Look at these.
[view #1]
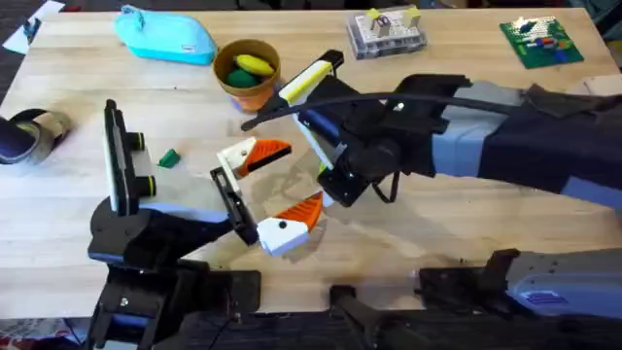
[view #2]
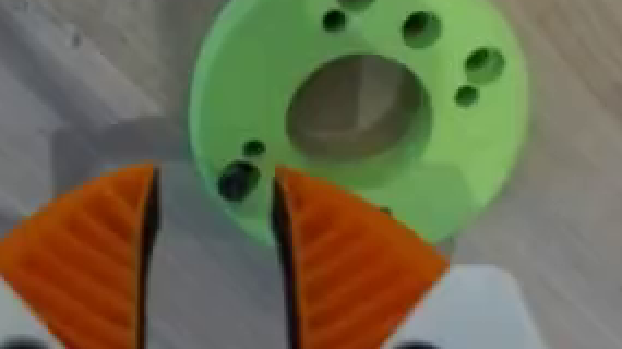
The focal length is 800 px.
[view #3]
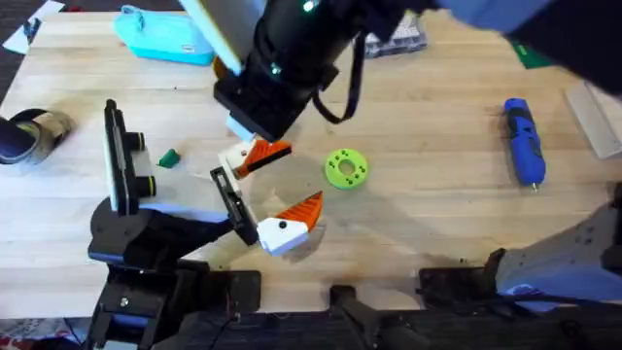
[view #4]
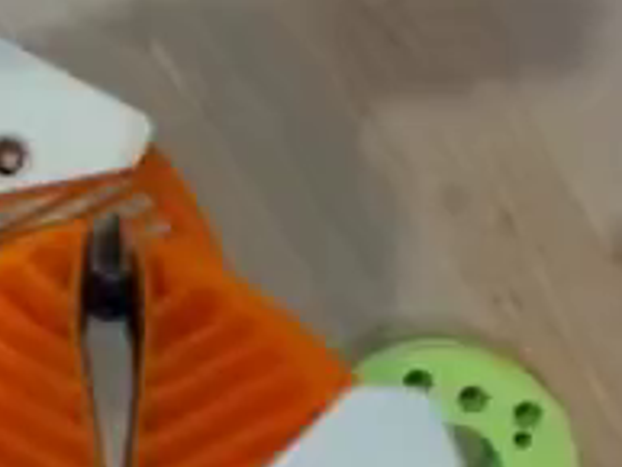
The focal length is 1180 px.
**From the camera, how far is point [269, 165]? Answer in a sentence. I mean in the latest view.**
The distance from the camera to point [269, 165] comes out to 423 mm.

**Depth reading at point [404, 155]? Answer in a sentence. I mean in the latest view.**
The distance between the lens and point [404, 155] is 427 mm.

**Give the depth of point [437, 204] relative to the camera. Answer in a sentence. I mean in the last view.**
The z-distance from the camera to point [437, 204] is 431 mm.

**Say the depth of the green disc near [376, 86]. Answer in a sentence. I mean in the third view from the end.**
Measured from the camera, the green disc near [376, 86] is 229 mm away.

